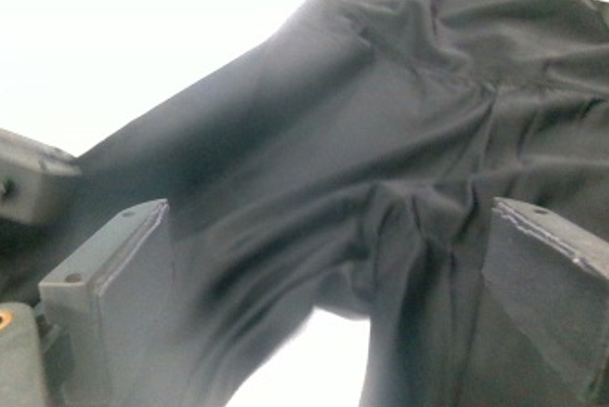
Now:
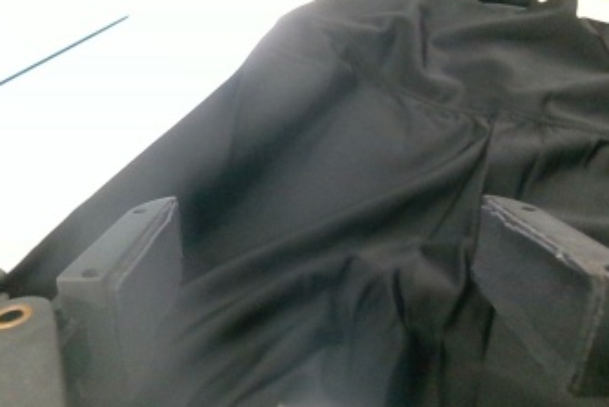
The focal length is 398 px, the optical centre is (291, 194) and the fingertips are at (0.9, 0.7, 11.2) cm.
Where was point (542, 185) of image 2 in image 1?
[541, 136]
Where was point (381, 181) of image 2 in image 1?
[397, 135]
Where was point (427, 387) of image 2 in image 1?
[439, 290]
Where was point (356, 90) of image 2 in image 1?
[374, 63]
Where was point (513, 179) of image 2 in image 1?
[515, 131]
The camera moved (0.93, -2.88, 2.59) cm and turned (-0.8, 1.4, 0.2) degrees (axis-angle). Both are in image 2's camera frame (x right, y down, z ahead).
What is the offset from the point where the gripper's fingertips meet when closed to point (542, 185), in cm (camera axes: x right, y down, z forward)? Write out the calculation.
Same point in image 1: (541, 136)
Lens distortion: small
Corrected for the turn = (541, 136) rotated by (0.8, -1.4, -0.2) degrees = (528, 130)
Disparity in y = 130 - 185 = -55 px
Pixels from centre = 130 - 194 = -64 px
Depth = (focal length × move down - pixels from centre × move ahead) / disparity = (398 × (-2.88) - (-64) × 2.59) / (-55) = (-1146.24 - (-165.76)) / (-55) = -980.48 / (-55) = 17.8 cm
Right of the camera = (x - centre x) × depth / focal length = (542 - 291) × 17.8 / 398 = 11.2 cm
Down from the camera = (y - centre y) × depth / focal length = (185 - 194) × 17.8 / 398 = -0.4 cm
Offset = (right, down, depth) - fingertips = (11.2, -0.4, 17.8) - (0.9, 0.7, 11.2) = (10.3, -1.1, 6.6) cm
Between the fingers? no
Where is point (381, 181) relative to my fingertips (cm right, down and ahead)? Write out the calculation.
Same point in image 1: (397, 135)
Lens distortion: small
Corrected for the turn = (397, 135) rotated by (0.8, -1.4, -0.2) degrees = (387, 129)
Disparity in y = 129 - 181 = -52 px
Pixels from centre = 129 - 194 = -65 px
Depth = (focal length × move down - pixels from centre × move ahead) / disparity = (398 × (-2.88) - (-65) × 2.59) / (-52) = (-1146.24 - (-168.35)) / (-52) = -977.89 / (-52) = 18.8 cm
Right of the camera = (x - centre x) × depth / focal length = (381 - 291) × 18.8 / 398 = 4.3 cm
Down from the camera = (y - centre y) × depth / focal length = (181 - 194) × 18.8 / 398 = -0.6 cm
Offset = (right, down, depth) - fingertips = (4.3, -0.6, 18.8) - (0.9, 0.7, 11.2) = (3.4, -1.3, 7.6) cm
Between the fingers? no
